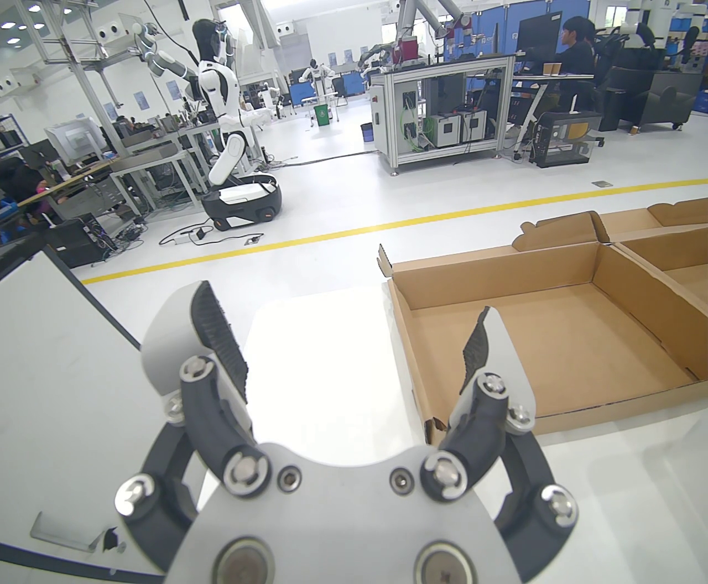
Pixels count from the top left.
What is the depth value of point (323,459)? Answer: About 28.1 cm from the camera.
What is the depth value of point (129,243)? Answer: About 271.6 cm from the camera.
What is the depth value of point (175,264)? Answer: About 217.3 cm from the camera.
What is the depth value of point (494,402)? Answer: About 7.8 cm from the camera.
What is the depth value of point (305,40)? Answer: About 493.5 cm from the camera.
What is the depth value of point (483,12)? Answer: About 229.3 cm from the camera.
